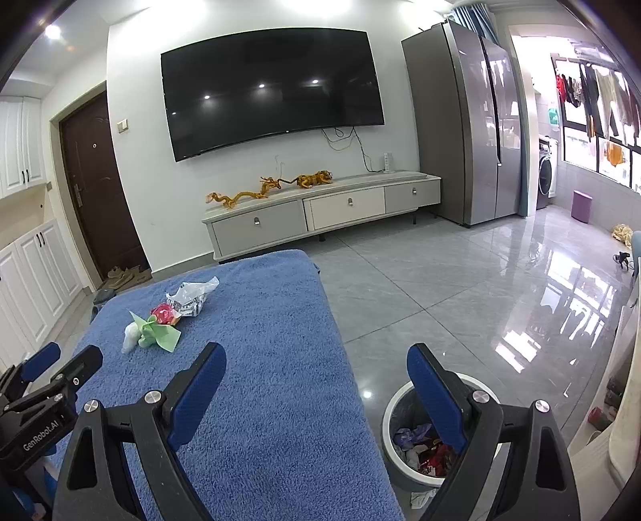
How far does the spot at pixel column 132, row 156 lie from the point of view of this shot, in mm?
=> Roughly 1202mm
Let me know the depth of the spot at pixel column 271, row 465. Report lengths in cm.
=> Roughly 17.8cm
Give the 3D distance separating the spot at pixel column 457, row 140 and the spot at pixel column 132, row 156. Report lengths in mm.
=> Roughly 2347mm
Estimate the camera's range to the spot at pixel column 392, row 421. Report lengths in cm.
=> Roughly 39.9cm
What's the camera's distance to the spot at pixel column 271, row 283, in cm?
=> Roughly 45.2cm
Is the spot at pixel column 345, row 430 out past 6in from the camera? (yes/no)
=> Yes
